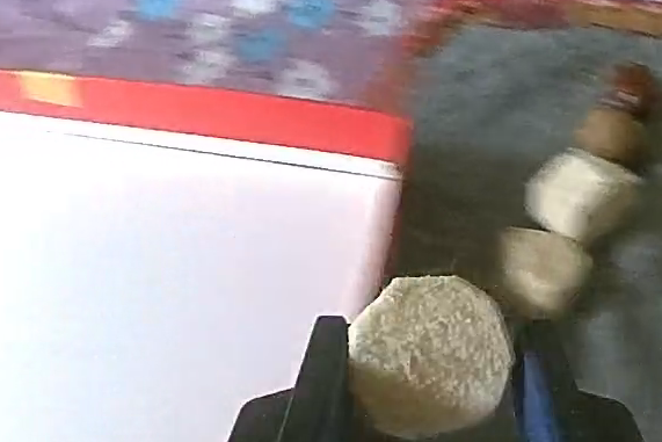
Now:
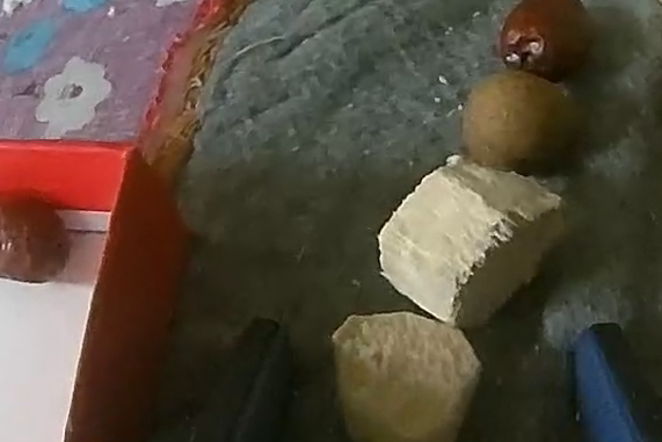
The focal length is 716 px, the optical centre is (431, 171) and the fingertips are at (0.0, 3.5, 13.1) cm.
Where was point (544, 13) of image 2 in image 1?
[630, 78]
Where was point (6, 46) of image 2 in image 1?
[244, 42]
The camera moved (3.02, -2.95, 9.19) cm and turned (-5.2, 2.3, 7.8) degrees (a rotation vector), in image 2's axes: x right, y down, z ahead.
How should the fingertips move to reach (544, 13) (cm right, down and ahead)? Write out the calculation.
Same point in image 1: (630, 78)
Lens distortion: too large to triangulate
Depth ≈ 14.9 cm
Right of the camera = (x − centre x) × depth ÷ focal length = (544 − 431) × 14.9 ÷ 716 = 2.4 cm
Down from the camera = (y − centre y) × depth ÷ focal length = (13 − 171) × 14.9 ÷ 716 = -3.3 cm
Offset = (right, down, depth) − fingertips = (2.4, -3.3, 14.9) − (0.0, 3.5, 13.1) = (2.4, -6.8, 1.8) cm
Would the fingertips close on that exact spot? no
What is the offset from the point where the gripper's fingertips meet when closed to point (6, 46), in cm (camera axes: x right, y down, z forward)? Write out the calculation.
Same point in image 1: (244, 42)
Lens distortion: too large to triangulate
Depth ≈ 18.3 cm
Right of the camera ≈ -12.6 cm
Down from the camera ≈ -3.7 cm
Offset = (right, down, depth) − fingertips = (-12.6, -3.7, 18.3) − (0.0, 3.5, 13.1) = (-12.6, -7.2, 5.2) cm
Would the fingertips close on that exact spot? no
